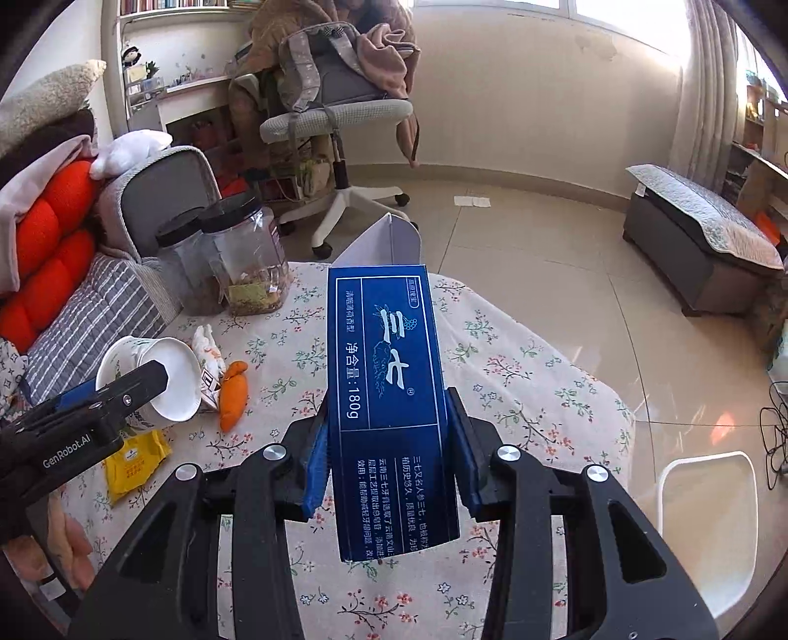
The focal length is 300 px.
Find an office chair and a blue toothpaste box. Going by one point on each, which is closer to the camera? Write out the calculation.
Office chair: pixel (339, 122), depth ≈ 70.8 cm
Blue toothpaste box: pixel (387, 393), depth ≈ 10.0 cm
Comparison: 10.0 < 70.8
Closer to the camera: blue toothpaste box
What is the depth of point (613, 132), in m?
1.030
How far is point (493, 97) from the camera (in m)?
1.173
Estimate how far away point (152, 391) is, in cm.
12.0
